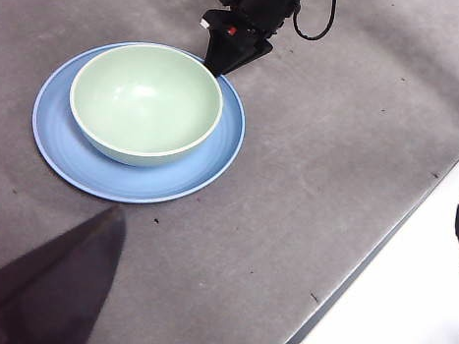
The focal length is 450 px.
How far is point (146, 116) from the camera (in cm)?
48.5
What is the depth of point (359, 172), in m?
0.505
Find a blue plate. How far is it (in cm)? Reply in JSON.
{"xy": [81, 164], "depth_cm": 42.2}
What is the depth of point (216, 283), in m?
0.386
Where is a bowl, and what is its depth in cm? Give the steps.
Location: (145, 102)
Opposite edges: (90, 141), (200, 62)
Apparent span = √((200 − 90)² + (141 − 62)²) = 135 px
True span ≈ 14.2 cm
Depth = focal length × true span ÷ apparent span = 450 × 14.2 ÷ 135 = 47.3 cm
